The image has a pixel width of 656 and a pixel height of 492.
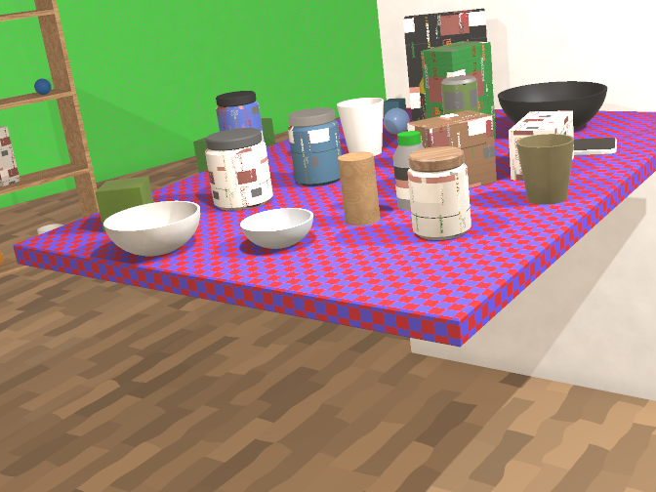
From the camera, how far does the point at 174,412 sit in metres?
2.02

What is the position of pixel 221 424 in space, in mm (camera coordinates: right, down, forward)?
(-238, 396, 1938)

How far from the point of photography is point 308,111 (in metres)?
1.31

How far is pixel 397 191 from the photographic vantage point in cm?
114.7

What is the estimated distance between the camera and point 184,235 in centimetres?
107.3

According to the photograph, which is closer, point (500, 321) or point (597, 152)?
point (597, 152)

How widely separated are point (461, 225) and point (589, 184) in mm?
248

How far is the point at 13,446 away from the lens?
196.2cm

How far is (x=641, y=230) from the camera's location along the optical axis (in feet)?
5.54

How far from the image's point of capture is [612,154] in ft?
4.21

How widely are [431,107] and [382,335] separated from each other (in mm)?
961

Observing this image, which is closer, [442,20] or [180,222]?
[180,222]

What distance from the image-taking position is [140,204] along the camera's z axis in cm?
119.8

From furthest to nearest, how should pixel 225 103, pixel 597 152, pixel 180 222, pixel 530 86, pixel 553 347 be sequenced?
pixel 553 347
pixel 530 86
pixel 225 103
pixel 597 152
pixel 180 222

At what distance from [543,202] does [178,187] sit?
0.60m

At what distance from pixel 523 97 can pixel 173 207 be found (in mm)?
713

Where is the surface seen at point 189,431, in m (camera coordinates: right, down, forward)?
(-0.304, 0.410, 1.923)
